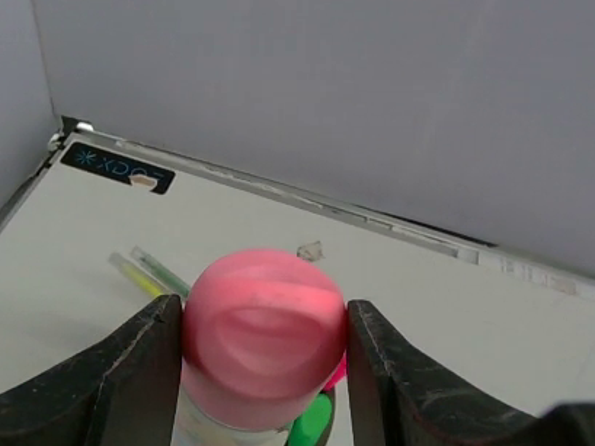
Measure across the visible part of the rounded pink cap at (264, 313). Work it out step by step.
Physical size ~ 4.6 cm
Opposite edges: (264, 250), (264, 429)
Size in pixels = 429 - 250 = 179 px
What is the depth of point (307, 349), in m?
0.133
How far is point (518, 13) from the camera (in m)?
0.427
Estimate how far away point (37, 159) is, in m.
0.601
